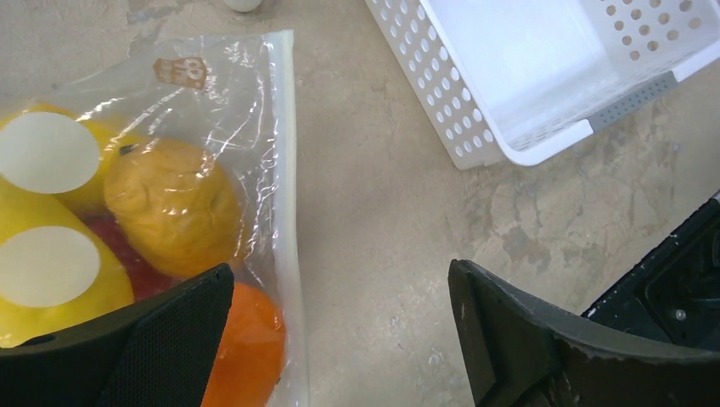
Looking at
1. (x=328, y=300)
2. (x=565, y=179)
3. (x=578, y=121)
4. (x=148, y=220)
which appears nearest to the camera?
(x=148, y=220)

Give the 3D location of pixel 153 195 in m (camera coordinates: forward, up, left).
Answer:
(0.160, 0.005, 0.094)

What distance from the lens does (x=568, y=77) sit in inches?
12.81

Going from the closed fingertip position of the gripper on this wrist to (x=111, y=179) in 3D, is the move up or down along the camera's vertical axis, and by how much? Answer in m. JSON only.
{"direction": "up", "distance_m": 0.036}

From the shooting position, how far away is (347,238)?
0.278m

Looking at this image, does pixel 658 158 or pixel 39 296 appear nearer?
pixel 39 296

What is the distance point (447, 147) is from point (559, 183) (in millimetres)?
113

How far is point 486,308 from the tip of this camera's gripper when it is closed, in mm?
60

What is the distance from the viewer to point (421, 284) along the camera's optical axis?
28.7 centimetres

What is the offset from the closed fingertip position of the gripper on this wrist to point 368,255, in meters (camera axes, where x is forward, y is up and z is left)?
(0.132, -0.013, -0.010)

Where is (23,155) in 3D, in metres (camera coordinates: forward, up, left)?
(0.138, 0.020, 0.131)

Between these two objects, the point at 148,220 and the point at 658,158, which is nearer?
the point at 148,220

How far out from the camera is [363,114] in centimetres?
28.9

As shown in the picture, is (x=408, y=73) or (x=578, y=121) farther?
(x=408, y=73)

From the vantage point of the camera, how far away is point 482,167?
0.305m

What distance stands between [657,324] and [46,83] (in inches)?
20.41

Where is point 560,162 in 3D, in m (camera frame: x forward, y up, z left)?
(0.320, 0.039, -0.172)

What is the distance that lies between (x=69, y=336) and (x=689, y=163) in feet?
1.535

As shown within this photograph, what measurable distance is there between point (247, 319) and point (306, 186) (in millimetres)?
132

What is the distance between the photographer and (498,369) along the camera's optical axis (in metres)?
0.095

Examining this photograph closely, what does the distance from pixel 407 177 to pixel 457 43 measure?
0.408 ft

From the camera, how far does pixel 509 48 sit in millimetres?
316

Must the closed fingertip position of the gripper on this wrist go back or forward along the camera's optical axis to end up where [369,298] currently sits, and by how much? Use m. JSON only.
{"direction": "forward", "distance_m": 0.130}

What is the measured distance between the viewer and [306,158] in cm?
27.8

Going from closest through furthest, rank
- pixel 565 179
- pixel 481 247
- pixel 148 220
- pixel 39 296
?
pixel 39 296 → pixel 148 220 → pixel 481 247 → pixel 565 179

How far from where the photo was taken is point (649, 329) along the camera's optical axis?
1.041 feet

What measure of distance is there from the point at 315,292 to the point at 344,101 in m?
0.149
